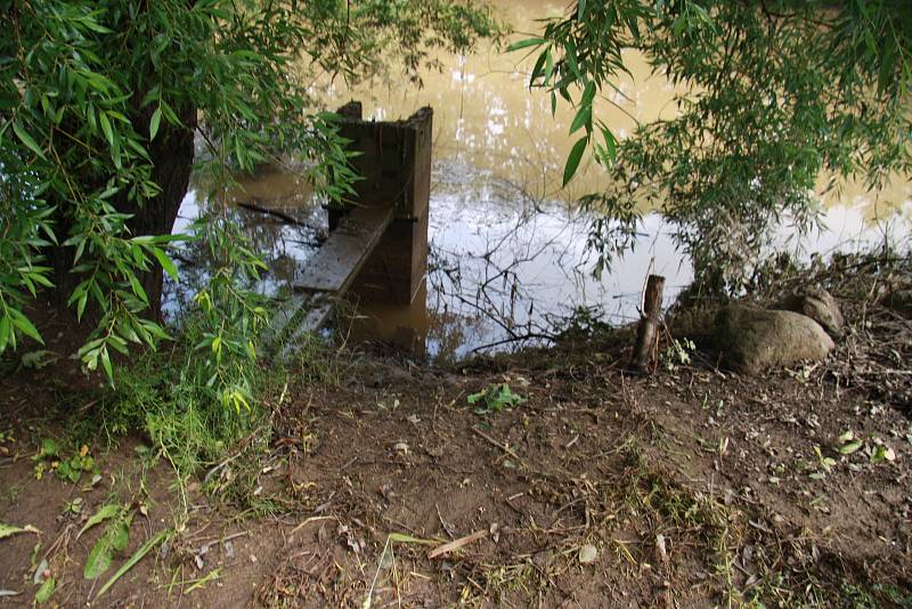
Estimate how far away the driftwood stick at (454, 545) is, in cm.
230.5
